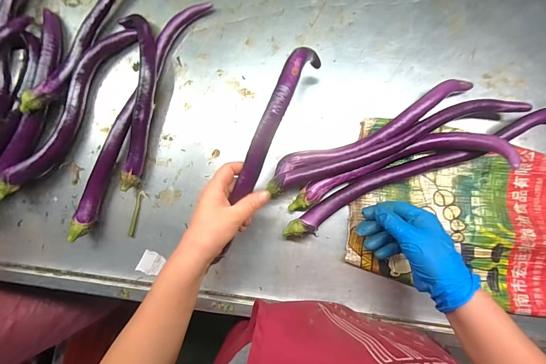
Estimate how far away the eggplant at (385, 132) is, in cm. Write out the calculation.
Edges: (275, 176), (472, 84)
Real size ~ 30.8 cm
Apparent size = sqrt((472 - 275)**2 + (176 - 84)**2) = 217 px
Focal length ~ 300 px
Depth = focal length * real size / apparent size = 300 * 30.8 / 217 = 42.6 cm
